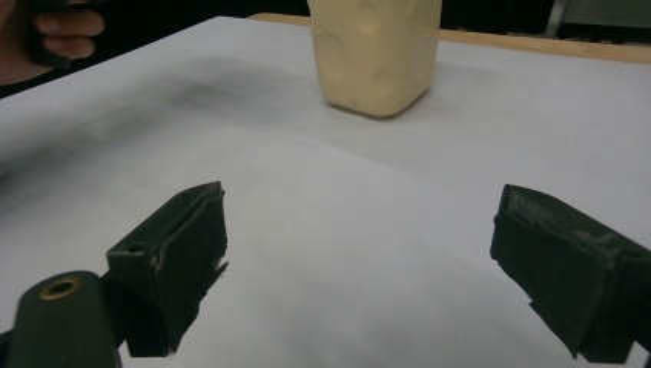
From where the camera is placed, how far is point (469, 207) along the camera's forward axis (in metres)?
0.20

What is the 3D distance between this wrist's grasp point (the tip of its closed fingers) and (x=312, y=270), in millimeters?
76

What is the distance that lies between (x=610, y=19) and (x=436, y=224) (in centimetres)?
158.7

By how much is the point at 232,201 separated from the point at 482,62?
279 millimetres

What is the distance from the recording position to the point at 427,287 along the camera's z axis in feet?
0.53

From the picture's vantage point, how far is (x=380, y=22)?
8.66 inches

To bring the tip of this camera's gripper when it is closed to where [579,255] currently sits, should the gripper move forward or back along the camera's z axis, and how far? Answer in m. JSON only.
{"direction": "back", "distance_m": 0.045}

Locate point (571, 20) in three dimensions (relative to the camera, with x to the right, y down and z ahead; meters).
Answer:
(0.981, -0.651, 1.308)

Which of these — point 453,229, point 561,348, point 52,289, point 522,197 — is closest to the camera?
point 52,289

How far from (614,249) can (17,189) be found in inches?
14.61

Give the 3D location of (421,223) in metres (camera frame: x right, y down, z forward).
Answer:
(0.056, 0.022, 0.191)

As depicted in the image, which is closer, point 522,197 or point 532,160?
point 522,197

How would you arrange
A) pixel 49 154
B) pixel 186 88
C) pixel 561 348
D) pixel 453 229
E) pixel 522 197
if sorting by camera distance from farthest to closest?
1. pixel 186 88
2. pixel 49 154
3. pixel 453 229
4. pixel 561 348
5. pixel 522 197

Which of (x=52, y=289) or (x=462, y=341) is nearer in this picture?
(x=52, y=289)

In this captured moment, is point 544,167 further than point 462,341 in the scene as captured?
Yes

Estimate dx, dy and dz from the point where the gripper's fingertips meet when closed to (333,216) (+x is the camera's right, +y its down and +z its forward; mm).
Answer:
(-3, 11, 91)

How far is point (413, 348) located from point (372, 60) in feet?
0.61

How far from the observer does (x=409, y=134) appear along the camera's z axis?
0.26 metres

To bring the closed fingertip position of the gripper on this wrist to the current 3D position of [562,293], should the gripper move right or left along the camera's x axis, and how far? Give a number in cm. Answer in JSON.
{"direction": "right", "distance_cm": 4.3}

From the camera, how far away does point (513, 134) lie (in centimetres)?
24.0

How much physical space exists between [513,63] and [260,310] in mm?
322

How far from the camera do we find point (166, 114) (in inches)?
13.28

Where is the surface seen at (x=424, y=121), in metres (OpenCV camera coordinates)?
(0.080, -0.050, 0.267)

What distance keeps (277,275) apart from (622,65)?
34.5cm

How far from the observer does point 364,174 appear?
0.23 m

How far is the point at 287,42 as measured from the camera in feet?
1.48

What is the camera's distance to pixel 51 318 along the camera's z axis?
5.3 centimetres
